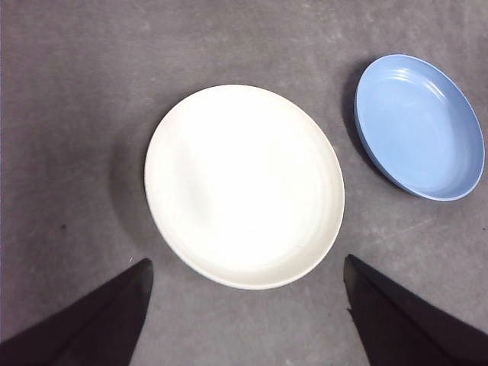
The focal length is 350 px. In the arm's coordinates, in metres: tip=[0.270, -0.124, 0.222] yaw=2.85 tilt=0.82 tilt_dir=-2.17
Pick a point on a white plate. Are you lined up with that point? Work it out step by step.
White plate: at (245, 186)
Going straight down, the gripper lands at: (180, 307)
Gap right in the image ≈ 0.054 m
Gap up in the image ≈ 0.115 m
Image right, in the arm's axes = (cos(yaw), sin(yaw)) = (cos(2.85), sin(2.85)) = (-0.958, 0.287)
Image up, in the arm's axes = (-sin(yaw), cos(yaw)) = (-0.287, -0.958)
Move = gap right * image right + gap up * image up = 0.054 * (-0.958, 0.287) + 0.115 * (-0.287, -0.958) = (-0.085, -0.095) m
Target = tip + move = (0.270, -0.124) + (-0.085, -0.095) = (0.185, -0.219) m
Distance to move = sqrt((-0.085)^2 + (-0.095)^2) = 0.127 m
Lined up (within 0.02 m)? 0.127 >= 0.02, so no
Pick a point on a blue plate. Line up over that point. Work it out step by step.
Blue plate: at (420, 126)
Going straight down, the gripper lands at: (180, 307)
Gap right in the image ≈ 0.301 m
Gap up in the image ≈ 0.235 m
Image right, in the arm's axes = (cos(yaw), sin(yaw)) = (cos(2.85), sin(2.85)) = (-0.958, 0.287)
Image up, in the arm's axes = (-sin(yaw), cos(yaw)) = (-0.287, -0.958)
Move = gap right * image right + gap up * image up = 0.301 * (-0.958, 0.287) + 0.235 * (-0.287, -0.958) = (-0.356, -0.139) m
Target = tip + move = (0.270, -0.124) + (-0.356, -0.139) = (-0.086, -0.263) m
Distance to move = sqrt((-0.356)^2 + (-0.139)^2) = 0.382 m
Already lined up (within 0.02 m)? 0.382 >= 0.02, so no
